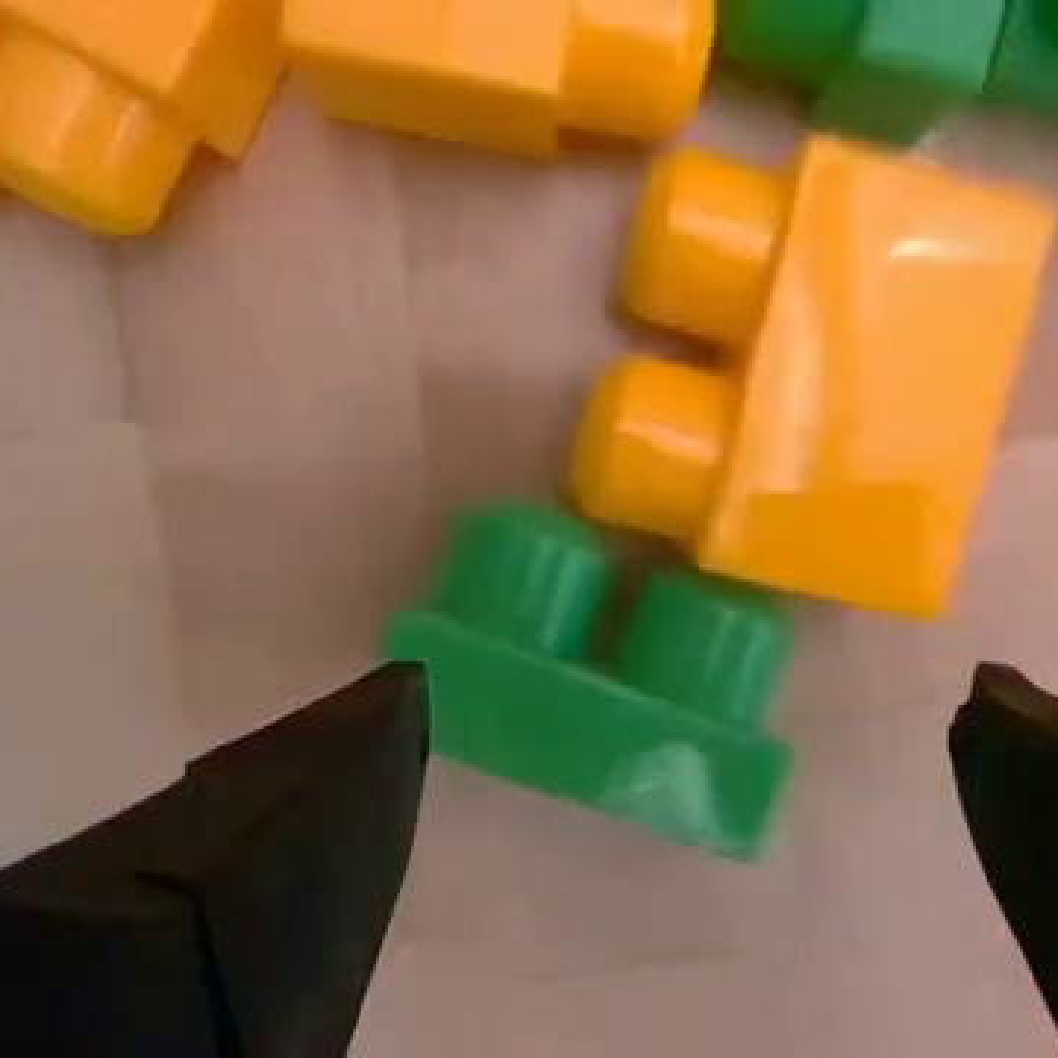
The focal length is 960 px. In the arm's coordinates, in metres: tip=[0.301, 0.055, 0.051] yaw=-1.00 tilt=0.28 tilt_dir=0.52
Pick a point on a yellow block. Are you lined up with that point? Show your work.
Yellow block: at (841, 368)
Going straight down, the gripper lands at: (668, 630)
Offset right in the image ~ 0.026 m
Offset up in the image ~ 0.040 m
Image right, in the arm's axes = (cos(yaw), sin(yaw)) = (cos(-1.00), sin(-1.00)) = (0.540, -0.841)
Image up, in the arm's axes = (-sin(yaw), cos(yaw)) = (0.841, 0.540)
Move = offset right * image right + offset up * image up = 0.026 * (0.540, -0.841) + 0.040 * (0.841, 0.540) = (0.048, 0.000) m
Goal = tip + move = (0.301, 0.055) + (0.048, 0.000) = (0.349, 0.055) m
Distance to move = sqrt(0.048**2 + 0.000**2) = 0.048 m
Lined up (within 0.02 m)? 0.048 >= 0.02, so no
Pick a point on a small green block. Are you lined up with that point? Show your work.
Small green block: at (601, 677)
Going straight down, the gripper lands at: (668, 630)
Offset right in the image ~ -0.011 m
Offset up in the image ~ -0.007 m
Image right, in the arm's axes = (cos(yaw), sin(yaw)) = (cos(-1.00), sin(-1.00)) = (0.540, -0.841)
Image up, in the arm's axes = (-sin(yaw), cos(yaw)) = (0.841, 0.540)
Move = offset right * image right + offset up * image up = -0.011 * (0.540, -0.841) + (-0.007) * (0.841, 0.540) = (-0.012, 0.005) m
Goal = tip + move = (0.301, 0.055) + (-0.012, 0.005) = (0.289, 0.060) m
Distance to move = sqrt((-0.012)**2 + 0.005**2) = 0.013 m
Lined up (within 0.02 m)? 0.013 < 0.02, so yes
